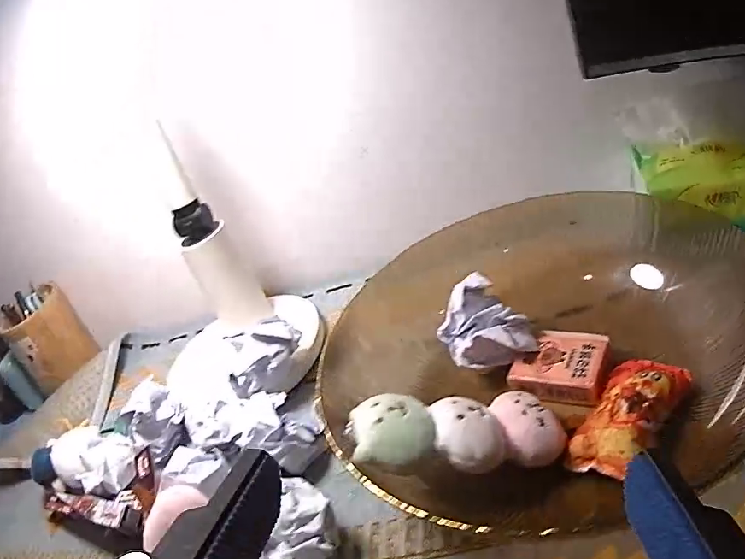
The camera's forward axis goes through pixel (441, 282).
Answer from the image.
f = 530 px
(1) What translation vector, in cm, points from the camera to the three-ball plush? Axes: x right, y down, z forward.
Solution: (0.6, 5.9, 25.9)
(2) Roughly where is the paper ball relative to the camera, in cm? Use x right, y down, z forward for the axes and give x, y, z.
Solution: (2.4, 0.9, 32.7)
